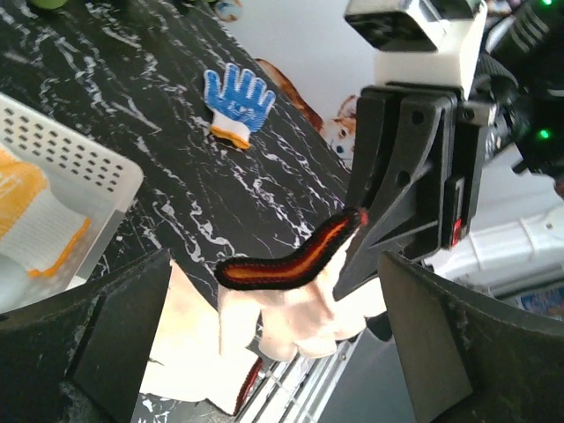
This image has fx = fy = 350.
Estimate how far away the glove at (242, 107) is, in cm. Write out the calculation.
Physical size ≈ 12.7 cm
Edge pixels: (205, 89), (265, 119)
Size in pixels = √((265 − 205)² + (119 − 89)²) = 67 px
Depth = focal length × physical size ÷ size in pixels = 350 × 12.7 ÷ 67 = 66.3 cm
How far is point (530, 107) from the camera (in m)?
0.24
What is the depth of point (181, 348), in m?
0.41
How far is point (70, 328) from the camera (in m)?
0.08
